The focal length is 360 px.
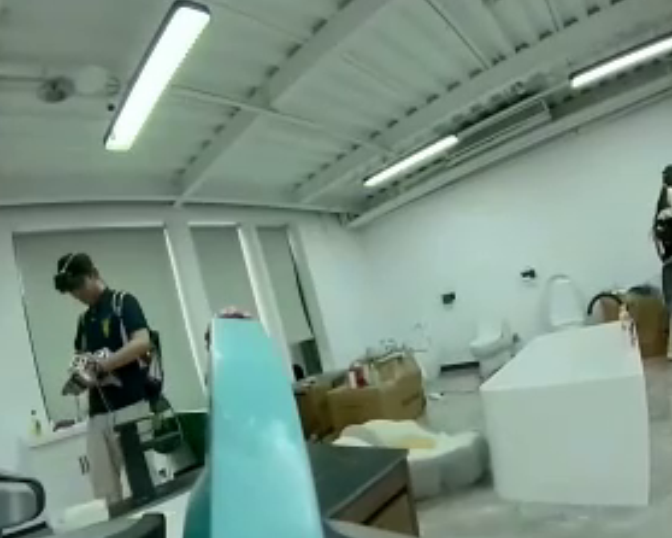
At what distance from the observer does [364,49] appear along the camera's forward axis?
8.972 ft

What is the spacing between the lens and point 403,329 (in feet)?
18.520

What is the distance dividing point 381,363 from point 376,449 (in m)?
2.651

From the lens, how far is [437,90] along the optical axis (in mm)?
3604

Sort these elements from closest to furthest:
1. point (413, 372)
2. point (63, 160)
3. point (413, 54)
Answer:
point (63, 160)
point (413, 54)
point (413, 372)

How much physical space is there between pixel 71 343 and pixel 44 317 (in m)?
0.335

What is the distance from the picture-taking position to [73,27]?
153.4cm

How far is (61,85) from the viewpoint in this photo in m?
1.490

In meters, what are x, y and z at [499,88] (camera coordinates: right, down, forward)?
(1.570, -1.693, 3.393)

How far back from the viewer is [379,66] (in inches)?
118.17

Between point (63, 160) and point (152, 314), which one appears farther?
point (152, 314)

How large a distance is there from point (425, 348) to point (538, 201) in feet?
7.964

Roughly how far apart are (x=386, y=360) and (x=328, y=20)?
2.751m

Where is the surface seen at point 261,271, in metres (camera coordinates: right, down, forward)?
(-0.895, 0.017, 4.408)

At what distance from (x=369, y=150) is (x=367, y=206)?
157.4 cm

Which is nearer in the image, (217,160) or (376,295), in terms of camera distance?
(217,160)

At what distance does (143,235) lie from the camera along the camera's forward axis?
11.301ft

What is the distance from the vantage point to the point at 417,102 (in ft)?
12.216

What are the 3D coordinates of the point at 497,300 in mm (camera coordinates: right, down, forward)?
(2140, 361, 4888)

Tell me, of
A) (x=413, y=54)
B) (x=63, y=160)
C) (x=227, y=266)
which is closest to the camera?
(x=63, y=160)

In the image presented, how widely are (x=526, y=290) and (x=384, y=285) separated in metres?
2.027

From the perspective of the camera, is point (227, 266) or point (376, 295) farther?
point (376, 295)

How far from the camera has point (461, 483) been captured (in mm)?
1817
